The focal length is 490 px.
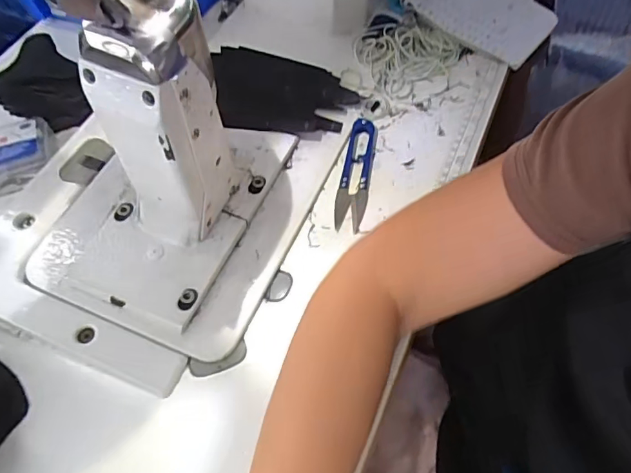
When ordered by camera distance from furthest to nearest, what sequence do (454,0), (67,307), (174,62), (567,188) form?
(454,0) > (67,307) > (174,62) > (567,188)

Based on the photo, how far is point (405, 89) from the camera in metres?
0.481

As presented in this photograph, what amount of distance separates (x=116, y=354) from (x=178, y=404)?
6.2 centimetres

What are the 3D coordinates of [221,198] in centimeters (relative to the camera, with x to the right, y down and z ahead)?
(-7.5, -3.0, 40.0)

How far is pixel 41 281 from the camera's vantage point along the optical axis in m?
0.392

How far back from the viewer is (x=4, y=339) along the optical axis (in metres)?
0.394

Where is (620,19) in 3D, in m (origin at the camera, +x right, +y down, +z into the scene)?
(0.594, -0.424, 0.915)

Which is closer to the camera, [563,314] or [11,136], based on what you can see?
[563,314]

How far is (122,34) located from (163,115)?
0.045 metres

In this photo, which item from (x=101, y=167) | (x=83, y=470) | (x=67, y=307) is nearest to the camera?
(x=83, y=470)

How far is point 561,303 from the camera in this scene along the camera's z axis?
11.61 inches

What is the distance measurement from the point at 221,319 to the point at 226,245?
61mm

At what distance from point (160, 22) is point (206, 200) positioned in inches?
5.47

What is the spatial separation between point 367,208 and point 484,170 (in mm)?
143

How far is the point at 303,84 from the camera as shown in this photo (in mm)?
471

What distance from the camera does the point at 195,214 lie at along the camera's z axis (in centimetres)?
37.4

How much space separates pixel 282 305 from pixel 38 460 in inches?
7.58

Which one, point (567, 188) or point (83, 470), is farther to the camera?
point (83, 470)

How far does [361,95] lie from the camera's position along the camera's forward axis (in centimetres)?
47.6

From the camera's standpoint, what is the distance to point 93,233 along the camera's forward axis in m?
0.409

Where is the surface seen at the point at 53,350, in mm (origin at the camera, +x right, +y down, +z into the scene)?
(-194, 85, 378)

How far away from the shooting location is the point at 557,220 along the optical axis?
0.782 ft
